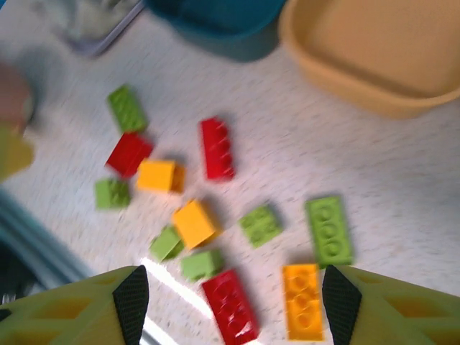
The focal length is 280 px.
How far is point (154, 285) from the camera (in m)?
0.30
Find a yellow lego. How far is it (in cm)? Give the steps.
Pixel: (159, 175)
Edges: (139, 173), (184, 178)
Size in the image = √((184 − 139)² + (178 − 173)²) = 45 px
True size ≈ 4.7 cm
Depth = focal length × true size ÷ size in the image = 280 × 4.7 ÷ 45 = 29.2 cm
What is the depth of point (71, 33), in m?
0.37
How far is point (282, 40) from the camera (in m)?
0.32
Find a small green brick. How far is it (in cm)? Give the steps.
Pixel: (325, 213)
Edges: (312, 236), (347, 228)
Size in the image = √((347 − 312)² + (236 − 228)²) = 36 px
True size ≈ 3.1 cm
Depth = focal length × true size ÷ size in the image = 280 × 3.1 ÷ 36 = 24.1 cm
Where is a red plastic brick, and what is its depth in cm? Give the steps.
Pixel: (227, 300)
Edges: (214, 316), (248, 301)
Size in the image = √((248 − 214)² + (316 − 301)²) = 37 px
True size ≈ 3.4 cm
Depth = focal length × true size ÷ size in the image = 280 × 3.4 ÷ 37 = 25.7 cm
